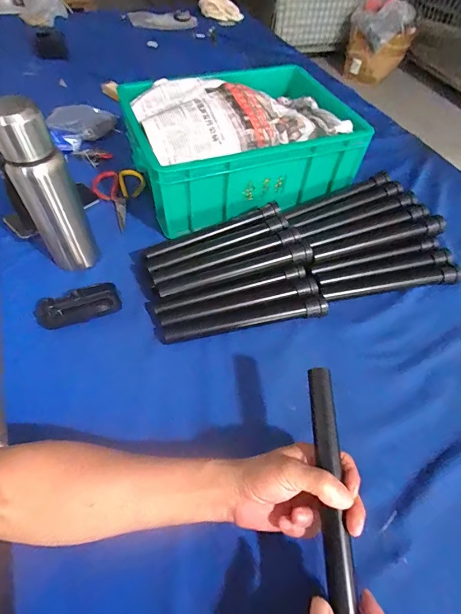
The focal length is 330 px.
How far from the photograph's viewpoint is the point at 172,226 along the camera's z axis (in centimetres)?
58.8

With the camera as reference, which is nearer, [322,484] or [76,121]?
[322,484]

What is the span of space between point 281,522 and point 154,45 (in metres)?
1.353

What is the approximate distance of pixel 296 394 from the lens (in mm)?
441

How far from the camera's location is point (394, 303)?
54.0 centimetres

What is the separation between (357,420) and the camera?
429 mm

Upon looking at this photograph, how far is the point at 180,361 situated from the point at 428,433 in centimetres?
33.8

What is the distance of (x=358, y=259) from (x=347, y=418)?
10.82 inches

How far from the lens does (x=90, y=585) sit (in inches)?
12.96

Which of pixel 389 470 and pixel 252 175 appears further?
pixel 252 175

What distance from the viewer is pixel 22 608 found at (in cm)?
31.1

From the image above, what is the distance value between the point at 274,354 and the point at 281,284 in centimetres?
11.7

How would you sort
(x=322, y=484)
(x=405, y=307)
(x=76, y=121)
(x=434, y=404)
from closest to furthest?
(x=322, y=484), (x=434, y=404), (x=405, y=307), (x=76, y=121)

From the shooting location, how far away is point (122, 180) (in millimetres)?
697

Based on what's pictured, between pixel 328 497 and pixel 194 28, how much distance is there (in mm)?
1531

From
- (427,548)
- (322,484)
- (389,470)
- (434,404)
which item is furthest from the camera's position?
(434,404)

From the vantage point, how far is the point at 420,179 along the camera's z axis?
2.365ft

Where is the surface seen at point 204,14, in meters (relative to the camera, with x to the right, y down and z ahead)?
(-0.097, -1.089, 1.239)

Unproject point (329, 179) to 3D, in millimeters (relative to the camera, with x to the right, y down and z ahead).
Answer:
(189, -244, 638)

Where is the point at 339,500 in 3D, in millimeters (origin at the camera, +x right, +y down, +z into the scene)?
(97, 172, 295)

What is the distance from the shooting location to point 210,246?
1.773 ft

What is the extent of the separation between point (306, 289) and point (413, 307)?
0.592ft

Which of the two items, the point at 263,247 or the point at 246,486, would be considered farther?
the point at 263,247
